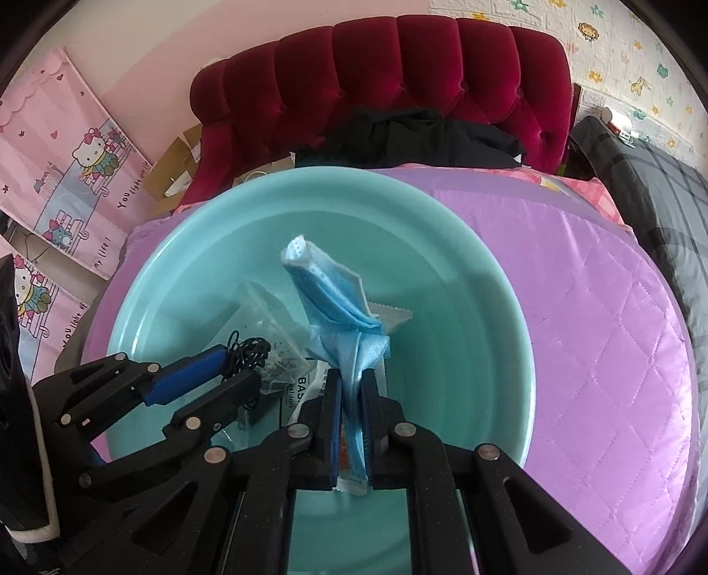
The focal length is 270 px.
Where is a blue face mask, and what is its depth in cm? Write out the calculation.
Position in the image: (350, 338)
Edge pixels: (326, 362), (388, 343)
Apparent size = sqrt((388 - 326)^2 + (362 - 343)^2) = 65 px
Physical size ≈ 3.0 cm
Depth = focal length * physical size / apparent size = 270 * 3.0 / 65 = 12.5 cm
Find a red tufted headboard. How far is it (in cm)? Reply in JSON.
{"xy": [264, 102], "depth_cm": 63.9}
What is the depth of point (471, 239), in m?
0.117
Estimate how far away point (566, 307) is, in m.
0.171
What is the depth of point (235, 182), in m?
0.765
